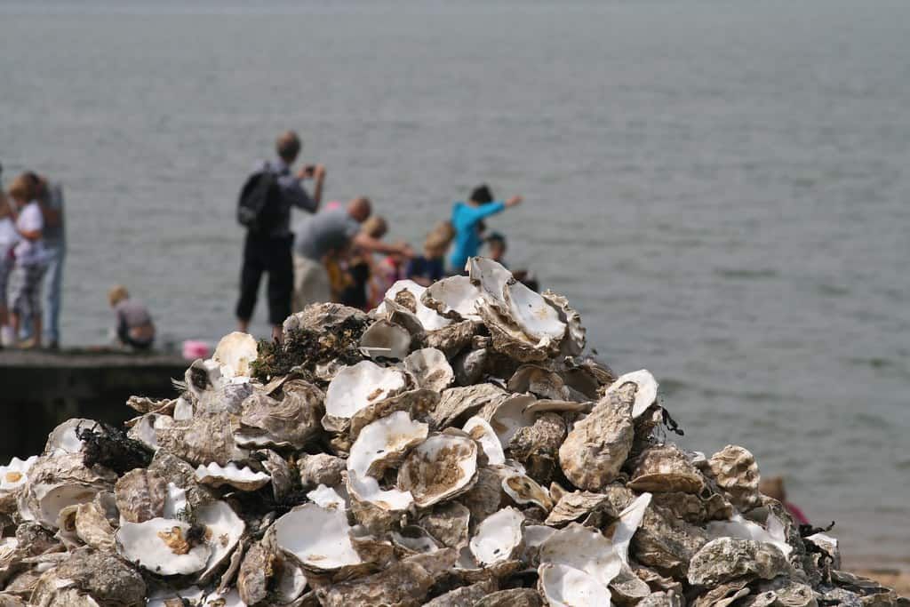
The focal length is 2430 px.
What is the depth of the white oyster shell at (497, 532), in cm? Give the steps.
Edges: (518, 510), (477, 562)
Actual span ~ 20.4 cm
Apparent span = sqrt((518 - 477)**2 + (562 - 510)**2) = 66 px
Distance = focal length * actual span / apparent span = 2430 * 20.4 / 66 = 751.1 cm
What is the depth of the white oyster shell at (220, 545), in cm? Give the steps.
Edges: (210, 502), (211, 577)
Actual span ~ 23.1 cm
Apparent span = sqrt((211 - 210)**2 + (577 - 502)**2) = 75 px
Distance = focal length * actual span / apparent span = 2430 * 23.1 / 75 = 748.4 cm
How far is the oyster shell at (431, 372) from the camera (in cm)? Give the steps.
Edges: (416, 350), (441, 391)
Actual span ~ 16.9 cm
Apparent span = sqrt((441 - 416)**2 + (391 - 350)**2) = 48 px
Distance = focal length * actual span / apparent span = 2430 * 16.9 / 48 = 855.6 cm
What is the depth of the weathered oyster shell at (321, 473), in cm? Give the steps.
Edges: (298, 468), (345, 468)
Actual span ~ 15.2 cm
Apparent span = 345 - 298 = 47 px
Distance = focal length * actual span / apparent span = 2430 * 15.2 / 47 = 785.9 cm
